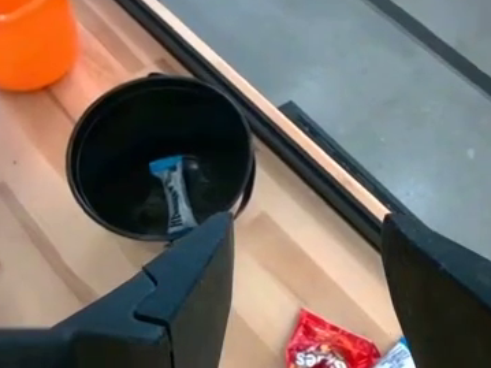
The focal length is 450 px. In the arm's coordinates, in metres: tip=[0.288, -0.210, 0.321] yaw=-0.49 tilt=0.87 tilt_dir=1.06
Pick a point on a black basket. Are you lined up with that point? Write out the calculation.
Black basket: at (116, 155)
Spot straight below the gripper: (276, 364)
Offset right in the picture ≈ -0.153 m
Offset up in the picture ≈ 0.171 m
Picture right, in the arm's axes = (cos(yaw), sin(yaw)) = (cos(-0.49), sin(-0.49)) = (0.882, -0.471)
Picture up, in the arm's axes = (-sin(yaw), cos(yaw)) = (0.471, 0.882)
Move = offset right · picture right + offset up · picture up = -0.153 · (0.882, -0.471) + 0.171 · (0.471, 0.882) = (-0.054, 0.223) m
Target = tip + move = (0.288, -0.210) + (-0.054, 0.223) = (0.234, 0.013) m
Length of the move = √((-0.054)² + 0.223²) = 0.229 m
Lined up (within 0.02 m)? 0.229 ≥ 0.02, so no
